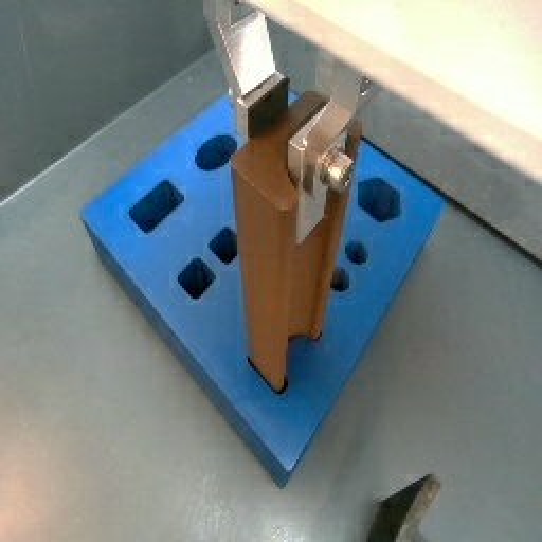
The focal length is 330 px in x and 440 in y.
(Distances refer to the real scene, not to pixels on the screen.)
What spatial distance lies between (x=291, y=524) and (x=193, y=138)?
0.857ft

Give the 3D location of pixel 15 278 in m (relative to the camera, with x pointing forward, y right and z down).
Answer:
(0.303, -0.230, 0.005)

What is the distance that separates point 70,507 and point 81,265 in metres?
0.158

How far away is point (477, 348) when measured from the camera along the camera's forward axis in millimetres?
290

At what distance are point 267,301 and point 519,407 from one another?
9.69 inches

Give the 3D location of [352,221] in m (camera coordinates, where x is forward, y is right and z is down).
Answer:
(0.283, 0.075, -0.032)

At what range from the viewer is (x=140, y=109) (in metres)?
0.417

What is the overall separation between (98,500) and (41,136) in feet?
0.946

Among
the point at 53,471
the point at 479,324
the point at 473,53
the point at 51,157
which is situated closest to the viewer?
the point at 473,53

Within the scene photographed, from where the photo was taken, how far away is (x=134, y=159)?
37.7 cm

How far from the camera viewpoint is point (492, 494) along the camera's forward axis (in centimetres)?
23.9

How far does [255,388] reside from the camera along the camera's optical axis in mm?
217

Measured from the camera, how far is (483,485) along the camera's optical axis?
24.1 cm

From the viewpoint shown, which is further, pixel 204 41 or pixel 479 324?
pixel 204 41

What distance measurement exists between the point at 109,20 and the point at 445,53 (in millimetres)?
407

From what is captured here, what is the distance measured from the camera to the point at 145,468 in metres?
0.237

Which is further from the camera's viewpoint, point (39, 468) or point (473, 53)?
point (39, 468)

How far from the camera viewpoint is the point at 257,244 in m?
0.135

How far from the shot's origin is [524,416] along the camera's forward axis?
265 mm

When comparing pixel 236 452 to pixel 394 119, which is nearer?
pixel 236 452

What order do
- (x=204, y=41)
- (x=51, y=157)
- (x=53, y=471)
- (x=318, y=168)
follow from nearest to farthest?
(x=318, y=168) → (x=53, y=471) → (x=51, y=157) → (x=204, y=41)

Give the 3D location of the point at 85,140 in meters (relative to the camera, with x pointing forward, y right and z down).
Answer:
(0.387, -0.212, -0.115)

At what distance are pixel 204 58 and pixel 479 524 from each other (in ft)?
1.637
